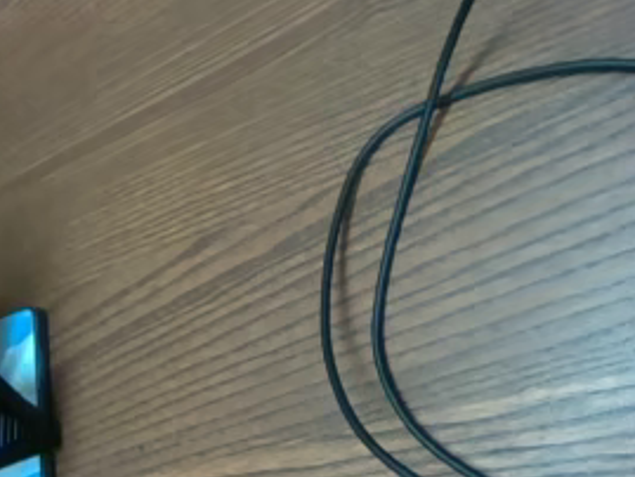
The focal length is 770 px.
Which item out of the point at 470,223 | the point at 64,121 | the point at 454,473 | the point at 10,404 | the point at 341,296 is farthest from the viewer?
the point at 64,121

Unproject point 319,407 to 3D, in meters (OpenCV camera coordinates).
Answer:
(0.001, 0.080, 0.358)

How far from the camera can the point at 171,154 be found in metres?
0.446

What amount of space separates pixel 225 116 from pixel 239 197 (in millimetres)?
51

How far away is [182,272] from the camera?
42.0 cm

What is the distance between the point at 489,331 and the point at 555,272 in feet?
0.121

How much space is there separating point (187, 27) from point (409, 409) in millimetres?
267

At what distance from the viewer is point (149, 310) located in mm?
425

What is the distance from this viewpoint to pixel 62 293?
18.27 inches

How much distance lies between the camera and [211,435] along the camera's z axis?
0.385 meters

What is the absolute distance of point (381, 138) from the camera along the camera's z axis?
377 millimetres

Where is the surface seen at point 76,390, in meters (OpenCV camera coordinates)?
(-0.140, 0.089, 0.439)

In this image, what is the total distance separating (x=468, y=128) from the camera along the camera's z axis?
14.01 inches

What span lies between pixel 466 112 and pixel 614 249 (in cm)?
9.5

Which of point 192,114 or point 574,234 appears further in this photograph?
point 192,114

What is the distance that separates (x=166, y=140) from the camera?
1.479ft

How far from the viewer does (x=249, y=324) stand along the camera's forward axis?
390 mm

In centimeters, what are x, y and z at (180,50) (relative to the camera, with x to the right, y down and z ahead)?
(-8.1, -11.1, 46.3)

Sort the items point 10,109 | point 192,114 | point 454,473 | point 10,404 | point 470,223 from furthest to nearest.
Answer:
point 10,109, point 192,114, point 10,404, point 470,223, point 454,473

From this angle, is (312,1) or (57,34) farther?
(57,34)

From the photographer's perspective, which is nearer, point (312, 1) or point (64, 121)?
point (312, 1)

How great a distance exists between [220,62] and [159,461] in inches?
8.83

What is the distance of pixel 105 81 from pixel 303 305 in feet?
0.710
